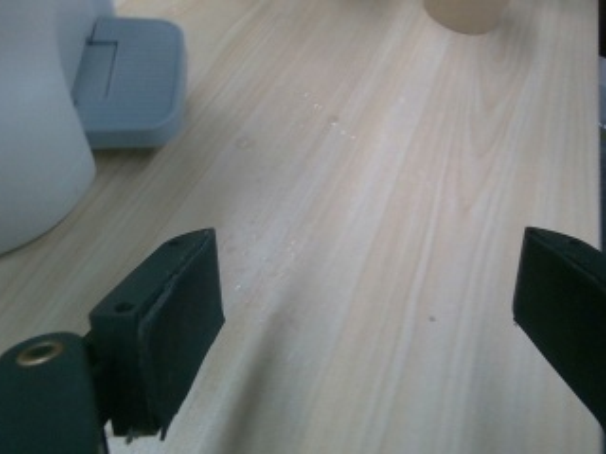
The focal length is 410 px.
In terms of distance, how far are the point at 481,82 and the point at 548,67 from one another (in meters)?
0.063

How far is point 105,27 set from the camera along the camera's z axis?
0.187 metres

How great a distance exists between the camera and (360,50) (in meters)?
0.254

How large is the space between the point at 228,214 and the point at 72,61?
0.087 meters

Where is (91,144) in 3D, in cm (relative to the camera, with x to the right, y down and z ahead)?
(-8.1, -3.2, 16.3)

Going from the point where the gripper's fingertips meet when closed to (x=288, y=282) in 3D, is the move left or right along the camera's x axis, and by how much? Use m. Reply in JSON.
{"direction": "left", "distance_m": 0.022}

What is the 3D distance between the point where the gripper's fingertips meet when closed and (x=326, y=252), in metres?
0.066

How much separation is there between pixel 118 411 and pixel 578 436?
0.166 meters

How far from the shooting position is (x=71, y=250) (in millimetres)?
163

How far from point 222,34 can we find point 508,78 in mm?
183

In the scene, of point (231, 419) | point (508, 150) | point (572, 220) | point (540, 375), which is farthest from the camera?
point (508, 150)

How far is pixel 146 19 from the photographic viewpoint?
0.631ft

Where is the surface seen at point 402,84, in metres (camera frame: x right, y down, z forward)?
(0.060, -0.086, 0.242)

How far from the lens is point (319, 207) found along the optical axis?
189 mm

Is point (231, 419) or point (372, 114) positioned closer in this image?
point (231, 419)

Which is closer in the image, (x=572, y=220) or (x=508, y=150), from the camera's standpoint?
(x=572, y=220)

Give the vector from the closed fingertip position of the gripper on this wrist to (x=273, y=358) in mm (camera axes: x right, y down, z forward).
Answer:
(-27, 41, 40)

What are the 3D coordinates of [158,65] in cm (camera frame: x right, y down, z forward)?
(-6.1, -6.9, 17.9)

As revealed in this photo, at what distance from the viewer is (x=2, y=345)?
0.143 meters

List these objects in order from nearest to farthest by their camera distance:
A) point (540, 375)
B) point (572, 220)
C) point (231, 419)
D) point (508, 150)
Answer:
point (231, 419) < point (540, 375) < point (572, 220) < point (508, 150)

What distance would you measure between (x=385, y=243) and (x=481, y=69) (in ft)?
0.517

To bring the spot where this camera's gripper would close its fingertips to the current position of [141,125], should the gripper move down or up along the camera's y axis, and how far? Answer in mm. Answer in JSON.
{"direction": "up", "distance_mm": 46}

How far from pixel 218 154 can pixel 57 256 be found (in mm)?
79

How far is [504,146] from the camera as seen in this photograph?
0.227 meters

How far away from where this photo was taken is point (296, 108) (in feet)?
0.721

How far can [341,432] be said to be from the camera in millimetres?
142

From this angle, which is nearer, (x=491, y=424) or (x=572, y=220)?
(x=491, y=424)
